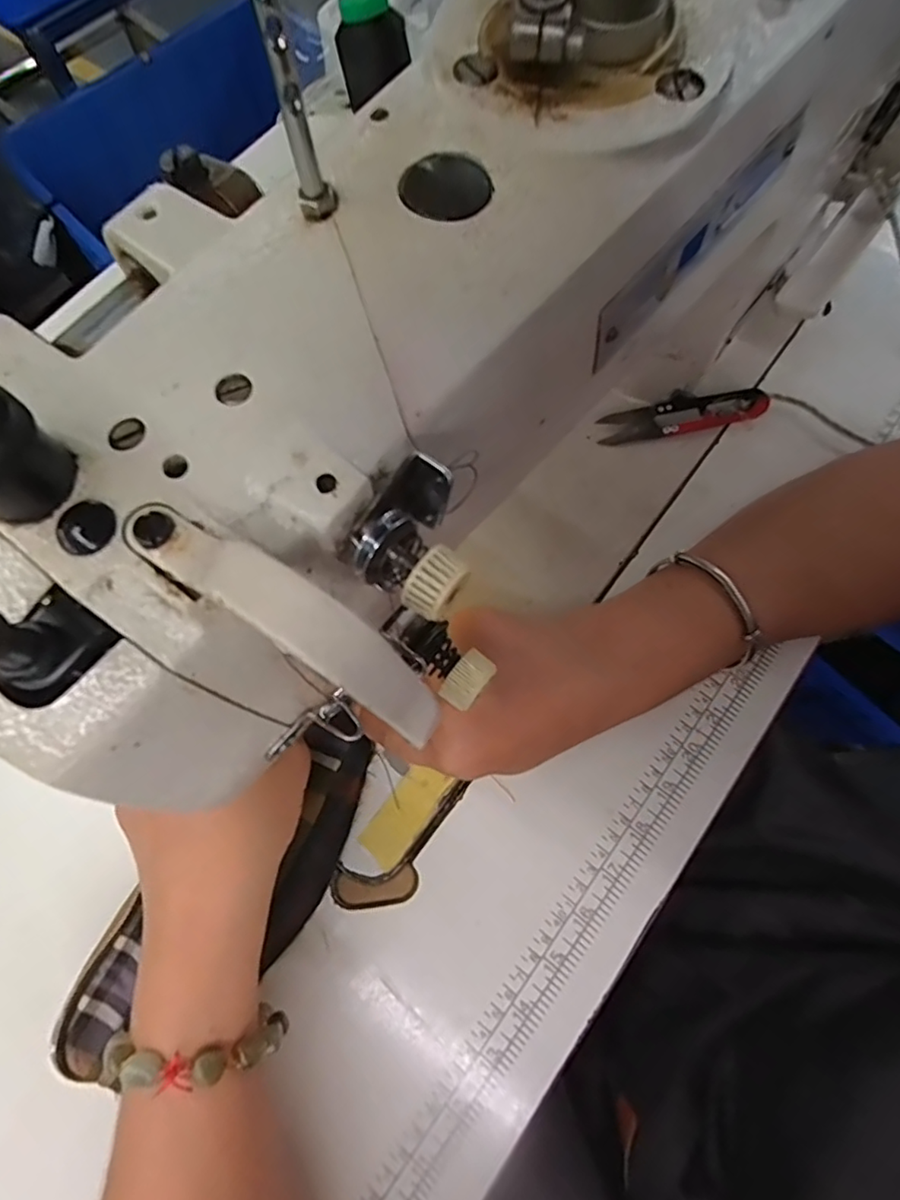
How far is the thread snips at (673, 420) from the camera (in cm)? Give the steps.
Opposite edges: (599, 426), (767, 394)
True span ~ 11.0 cm
Apparent span = sqrt((767 - 599)**2 + (426 - 394)**2) = 171 px
Focal length ~ 580 px
Depth = focal length * true span / apparent span = 580 * 11.0 / 171 = 37.3 cm
